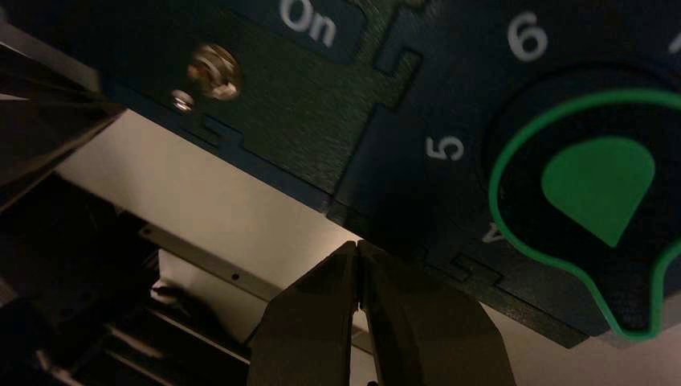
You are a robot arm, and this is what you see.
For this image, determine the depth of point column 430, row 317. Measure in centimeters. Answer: It's about 7.6 centimeters away.
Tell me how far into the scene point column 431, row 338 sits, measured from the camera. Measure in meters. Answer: 0.070 meters, roughly.
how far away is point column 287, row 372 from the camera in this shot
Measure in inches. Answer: I'd estimate 2.7 inches.
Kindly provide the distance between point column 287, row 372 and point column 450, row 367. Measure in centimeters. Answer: ~3.3 centimeters
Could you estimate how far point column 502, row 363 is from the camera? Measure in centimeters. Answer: The camera is 7.0 centimeters from point column 502, row 363.
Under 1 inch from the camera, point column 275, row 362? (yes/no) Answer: no
